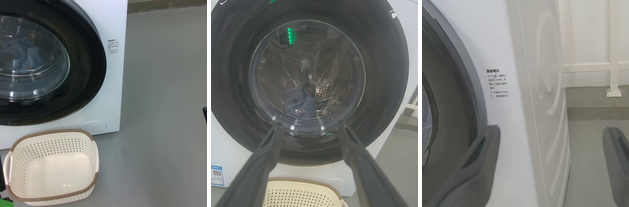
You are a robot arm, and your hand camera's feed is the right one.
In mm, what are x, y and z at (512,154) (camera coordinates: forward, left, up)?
(452, 24, -88)

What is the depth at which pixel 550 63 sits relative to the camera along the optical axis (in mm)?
624

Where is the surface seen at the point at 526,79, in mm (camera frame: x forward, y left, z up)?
(428, 0, 40)

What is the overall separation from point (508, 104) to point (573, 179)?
1.849 feet

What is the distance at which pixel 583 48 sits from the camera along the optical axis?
138.0 centimetres

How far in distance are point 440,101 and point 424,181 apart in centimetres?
18.0

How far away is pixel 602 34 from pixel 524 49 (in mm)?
1023

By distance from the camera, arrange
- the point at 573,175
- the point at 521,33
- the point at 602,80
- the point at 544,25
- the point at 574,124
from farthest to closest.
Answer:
the point at 602,80, the point at 574,124, the point at 573,175, the point at 544,25, the point at 521,33

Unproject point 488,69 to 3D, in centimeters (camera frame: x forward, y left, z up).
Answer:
(40.0, 5.6, 5.2)

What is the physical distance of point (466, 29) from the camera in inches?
15.11

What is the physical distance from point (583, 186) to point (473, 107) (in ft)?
1.916

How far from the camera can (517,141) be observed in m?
0.439

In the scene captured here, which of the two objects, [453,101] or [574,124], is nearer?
[453,101]

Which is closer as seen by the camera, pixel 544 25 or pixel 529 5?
pixel 529 5

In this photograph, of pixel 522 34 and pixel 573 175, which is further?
pixel 573 175

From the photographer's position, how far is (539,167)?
19.62 inches

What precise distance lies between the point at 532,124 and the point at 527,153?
51 mm

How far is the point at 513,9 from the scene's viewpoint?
37.4cm

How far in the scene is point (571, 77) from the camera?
57.89 inches

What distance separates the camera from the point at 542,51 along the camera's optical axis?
0.535m

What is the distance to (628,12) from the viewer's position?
1.243m

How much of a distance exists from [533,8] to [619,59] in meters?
0.984

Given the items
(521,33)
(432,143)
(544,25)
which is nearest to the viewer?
(521,33)
